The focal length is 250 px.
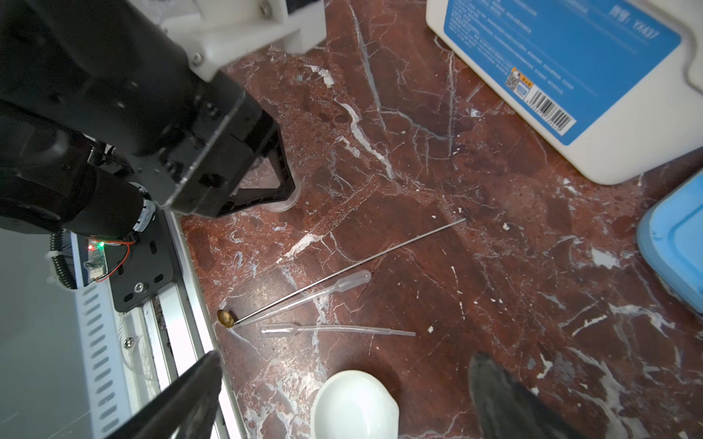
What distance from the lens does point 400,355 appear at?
0.702 ft

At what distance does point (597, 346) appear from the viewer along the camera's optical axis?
195 mm

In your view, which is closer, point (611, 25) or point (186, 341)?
point (611, 25)

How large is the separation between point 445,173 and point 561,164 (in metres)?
0.110

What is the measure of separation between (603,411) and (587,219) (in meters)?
0.143

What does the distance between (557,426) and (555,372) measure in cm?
18.8

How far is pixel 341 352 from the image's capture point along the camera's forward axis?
0.222m

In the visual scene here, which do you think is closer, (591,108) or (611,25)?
(611,25)

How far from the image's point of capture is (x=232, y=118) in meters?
0.115

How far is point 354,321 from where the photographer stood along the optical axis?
22.8 centimetres

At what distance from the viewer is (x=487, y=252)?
0.750 ft

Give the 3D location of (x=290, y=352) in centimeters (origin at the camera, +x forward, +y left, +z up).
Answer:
(22.8, 4.8, -11.3)

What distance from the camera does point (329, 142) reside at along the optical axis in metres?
0.290

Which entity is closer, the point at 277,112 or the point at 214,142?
the point at 214,142

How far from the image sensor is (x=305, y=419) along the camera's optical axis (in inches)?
8.30

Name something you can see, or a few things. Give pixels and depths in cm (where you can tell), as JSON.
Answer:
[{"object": "round white dish", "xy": [353, 406], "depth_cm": 19.8}, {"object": "jar", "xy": [280, 207]}, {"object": "thin rod", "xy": [353, 266], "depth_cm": 24.0}]

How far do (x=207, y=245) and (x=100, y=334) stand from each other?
134mm

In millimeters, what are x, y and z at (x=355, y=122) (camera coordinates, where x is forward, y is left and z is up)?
(293, -15, 109)
